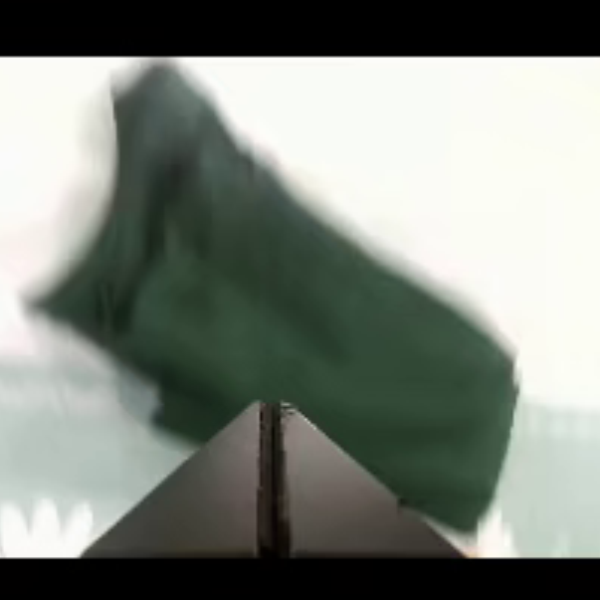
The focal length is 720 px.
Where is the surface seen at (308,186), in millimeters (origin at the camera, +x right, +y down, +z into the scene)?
(6, -80, 507)

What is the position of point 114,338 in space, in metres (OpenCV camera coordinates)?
(-0.106, 0.022, 0.408)

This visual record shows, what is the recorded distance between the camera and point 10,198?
0.388 metres

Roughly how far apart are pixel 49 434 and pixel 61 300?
0.074 metres

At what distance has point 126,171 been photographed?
429 mm

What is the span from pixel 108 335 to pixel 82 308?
21mm

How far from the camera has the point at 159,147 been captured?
44.1 centimetres

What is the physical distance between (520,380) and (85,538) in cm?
37.4

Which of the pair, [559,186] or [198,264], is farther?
[559,186]

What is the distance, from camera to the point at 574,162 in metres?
0.679

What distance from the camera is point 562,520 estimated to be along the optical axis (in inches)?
23.30

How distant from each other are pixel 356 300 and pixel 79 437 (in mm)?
207

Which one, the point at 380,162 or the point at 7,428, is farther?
the point at 380,162

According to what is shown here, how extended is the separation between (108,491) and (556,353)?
16.20 inches

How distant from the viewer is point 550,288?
64.0cm

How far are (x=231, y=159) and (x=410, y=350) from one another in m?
0.183

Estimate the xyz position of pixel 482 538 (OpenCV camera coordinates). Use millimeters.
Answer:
(137, 179, 536)

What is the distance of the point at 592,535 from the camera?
609 millimetres

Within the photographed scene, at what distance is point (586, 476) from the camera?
24.45 inches

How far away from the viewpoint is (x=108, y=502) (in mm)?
389

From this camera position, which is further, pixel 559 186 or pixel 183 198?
pixel 559 186
